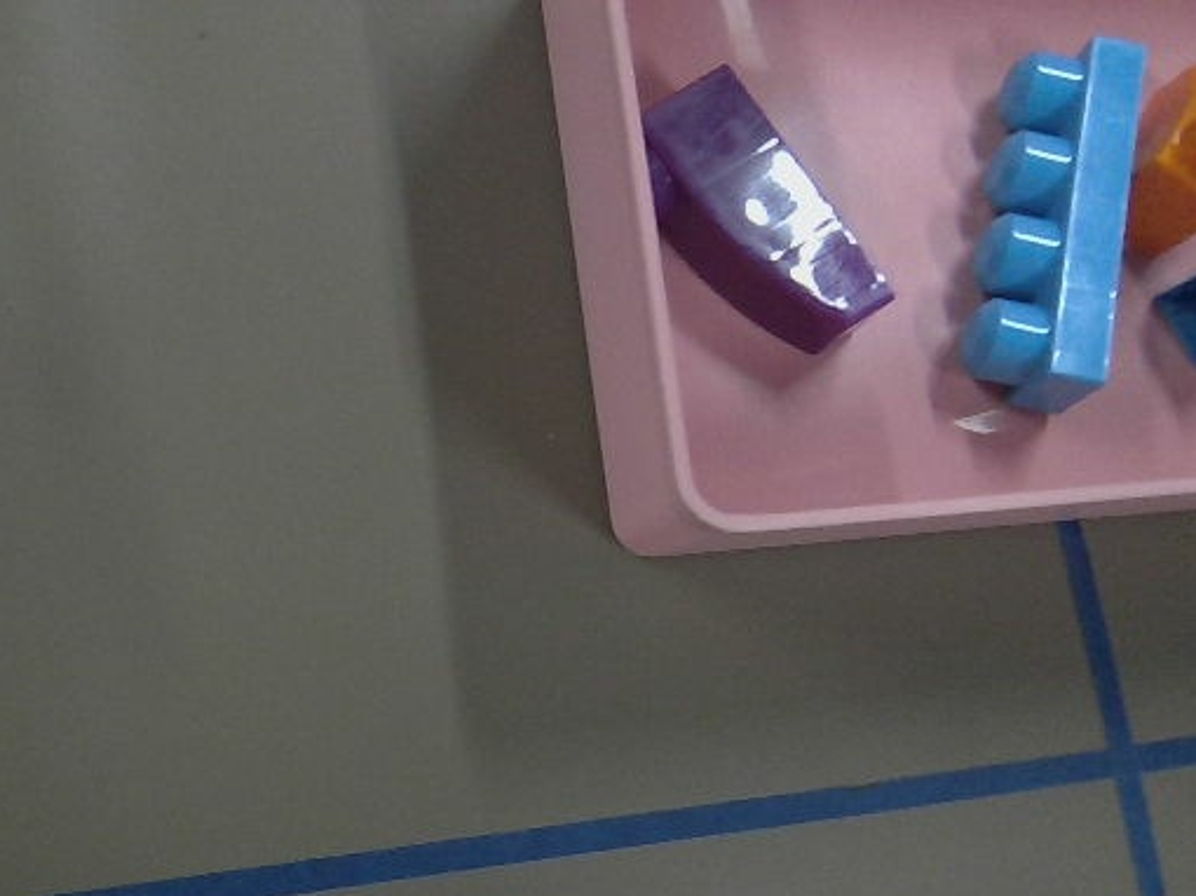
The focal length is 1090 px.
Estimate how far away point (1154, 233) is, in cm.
37.9
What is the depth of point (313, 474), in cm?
35.5
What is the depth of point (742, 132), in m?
0.348
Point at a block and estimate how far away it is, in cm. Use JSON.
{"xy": [1047, 259], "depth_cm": 36.0}
